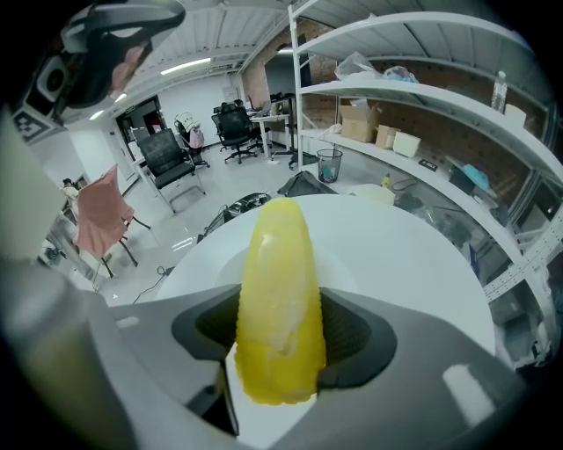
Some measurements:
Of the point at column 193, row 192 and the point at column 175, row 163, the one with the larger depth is the point at column 193, row 192.
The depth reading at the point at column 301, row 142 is 130 centimeters.
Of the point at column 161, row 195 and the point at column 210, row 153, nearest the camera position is the point at column 161, row 195.
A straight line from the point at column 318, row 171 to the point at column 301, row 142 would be 43 centimeters long.
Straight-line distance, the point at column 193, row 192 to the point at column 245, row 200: 110 centimeters.
